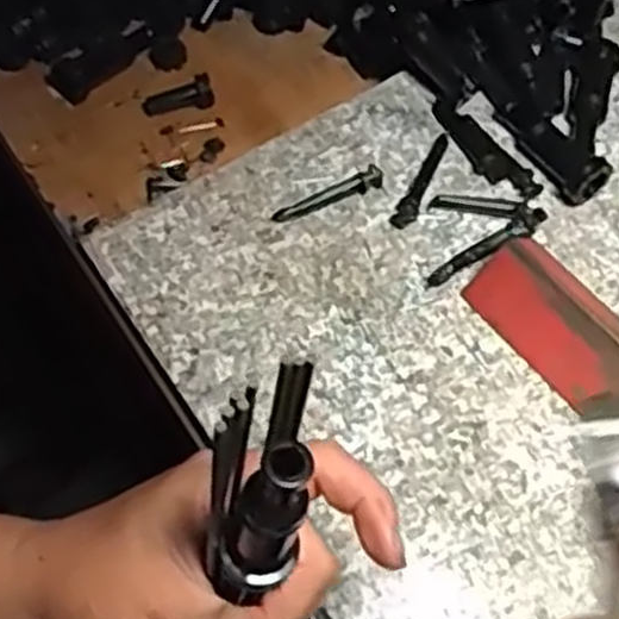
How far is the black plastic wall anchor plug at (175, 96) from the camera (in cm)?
53.0
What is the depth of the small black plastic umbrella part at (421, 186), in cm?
47.6
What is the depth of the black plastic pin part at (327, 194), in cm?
46.9
